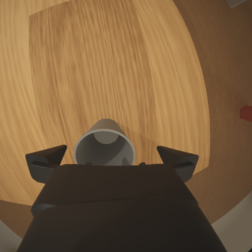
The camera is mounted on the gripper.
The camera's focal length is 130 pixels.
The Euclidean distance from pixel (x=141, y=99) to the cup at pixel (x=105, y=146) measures 124 millimeters.
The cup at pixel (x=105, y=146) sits 263 millimeters from the camera.
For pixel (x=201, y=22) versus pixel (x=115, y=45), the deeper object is pixel (x=201, y=22).
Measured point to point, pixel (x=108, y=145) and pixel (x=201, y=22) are 1756 millimeters apart.
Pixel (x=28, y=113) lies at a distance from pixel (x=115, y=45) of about 255 millimeters.
